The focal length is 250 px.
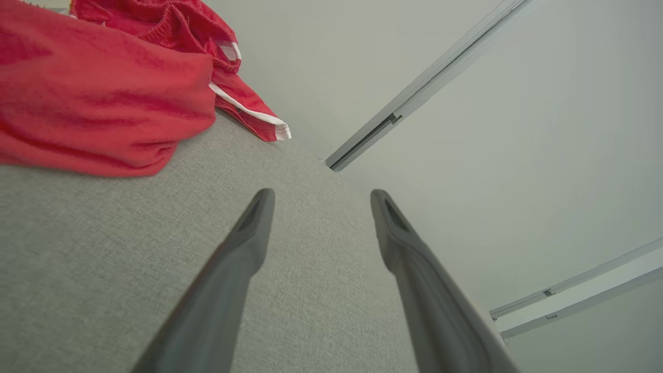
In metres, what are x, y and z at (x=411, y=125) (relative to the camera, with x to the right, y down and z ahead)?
(0.238, -0.155, 0.756)

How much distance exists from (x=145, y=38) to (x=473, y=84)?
28.64 inches

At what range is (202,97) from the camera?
0.27 meters

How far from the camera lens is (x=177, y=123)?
0.24m

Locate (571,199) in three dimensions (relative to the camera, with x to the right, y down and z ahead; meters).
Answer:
(0.818, 0.073, 0.841)

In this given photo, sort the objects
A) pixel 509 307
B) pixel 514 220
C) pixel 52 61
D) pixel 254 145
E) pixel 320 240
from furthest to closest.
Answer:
pixel 509 307, pixel 514 220, pixel 254 145, pixel 320 240, pixel 52 61

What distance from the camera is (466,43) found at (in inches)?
25.01

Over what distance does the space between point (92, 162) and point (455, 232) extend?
1.02m

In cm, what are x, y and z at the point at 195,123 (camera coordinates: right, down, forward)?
(-14.0, -5.6, 26.2)

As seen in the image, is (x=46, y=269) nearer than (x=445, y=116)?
Yes

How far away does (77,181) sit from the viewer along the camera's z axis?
0.578ft

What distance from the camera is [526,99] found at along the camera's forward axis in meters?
0.69

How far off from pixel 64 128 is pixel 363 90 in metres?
0.64

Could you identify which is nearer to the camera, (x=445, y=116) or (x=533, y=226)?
(x=445, y=116)

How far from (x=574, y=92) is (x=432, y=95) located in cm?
38.7

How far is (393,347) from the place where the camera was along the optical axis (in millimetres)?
296

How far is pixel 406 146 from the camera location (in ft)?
2.59

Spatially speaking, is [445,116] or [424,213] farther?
[424,213]

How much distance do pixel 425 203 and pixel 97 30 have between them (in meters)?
0.90

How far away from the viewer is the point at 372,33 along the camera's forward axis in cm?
63.3

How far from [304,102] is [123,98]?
57.0 cm

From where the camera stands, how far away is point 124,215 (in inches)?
7.27

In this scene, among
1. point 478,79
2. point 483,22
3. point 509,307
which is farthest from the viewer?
point 509,307
